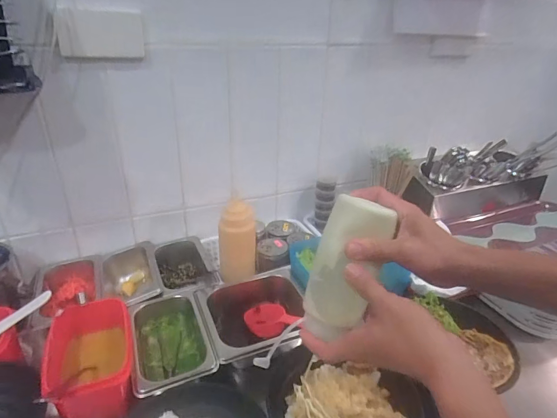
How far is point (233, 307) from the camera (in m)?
0.572
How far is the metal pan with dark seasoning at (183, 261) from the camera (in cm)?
72.1
